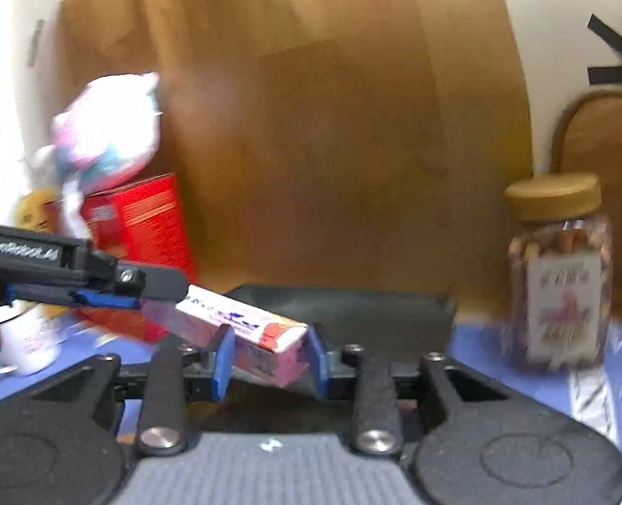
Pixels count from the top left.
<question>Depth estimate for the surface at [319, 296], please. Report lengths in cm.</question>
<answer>31.5</answer>
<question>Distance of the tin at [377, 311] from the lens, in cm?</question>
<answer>29.0</answer>
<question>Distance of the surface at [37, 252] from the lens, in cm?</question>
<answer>11.8</answer>
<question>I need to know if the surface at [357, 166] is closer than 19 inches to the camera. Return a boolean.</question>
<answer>True</answer>
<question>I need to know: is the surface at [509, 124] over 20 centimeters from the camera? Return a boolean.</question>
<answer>True</answer>
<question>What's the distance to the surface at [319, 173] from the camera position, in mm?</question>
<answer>380</answer>
